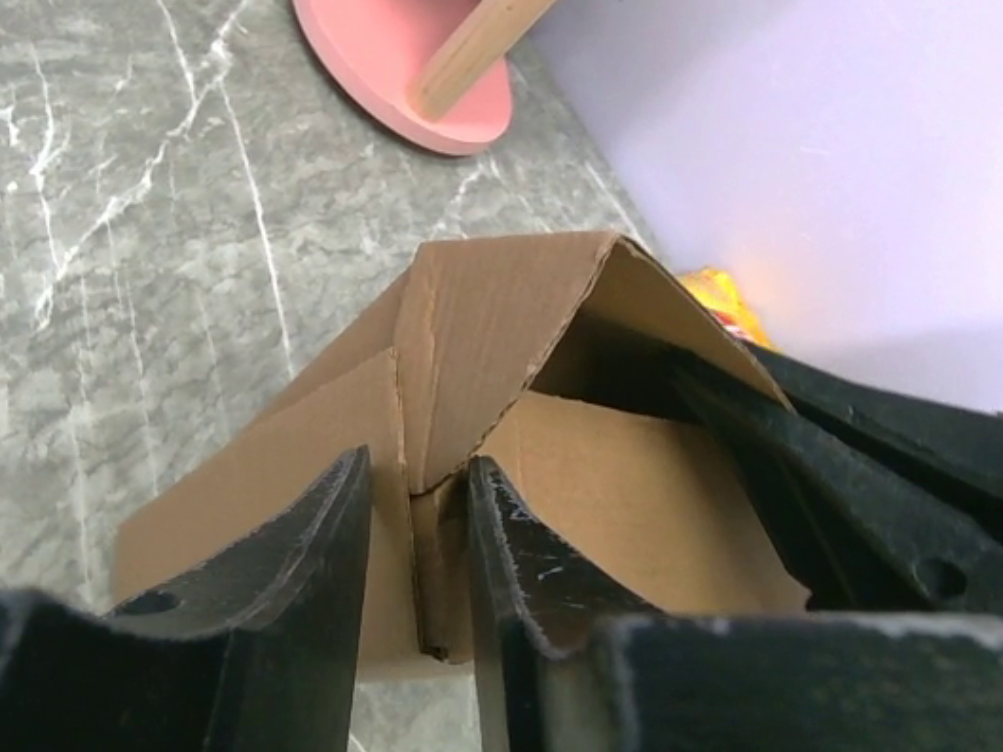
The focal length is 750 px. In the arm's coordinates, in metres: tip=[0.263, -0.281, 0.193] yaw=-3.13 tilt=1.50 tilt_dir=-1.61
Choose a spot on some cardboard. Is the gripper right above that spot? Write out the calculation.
Cardboard: at (512, 349)
Going straight down, the gripper lands at: (419, 469)
Gap right in the picture ~ 0.005 m
Gap up in the picture ~ 0.019 m
Picture right, in the arm's axes = (cos(yaw), sin(yaw)) = (cos(-3.13), sin(-3.13)) = (-1.000, -0.012)
Picture up, in the arm's axes = (-sin(yaw), cos(yaw)) = (0.012, -1.000)
Move = gap right * picture right + gap up * picture up = 0.005 * (-1.000, -0.012) + 0.019 * (0.012, -1.000) = (-0.005, -0.019) m
New position = tip + move = (0.263, -0.281) + (-0.005, -0.019) = (0.258, -0.300) m
Length of the move = sqrt((-0.005)**2 + (-0.019)**2) = 0.01965 m
Lined up (within 0.02 m)? 0.01965 < 0.02, so yes
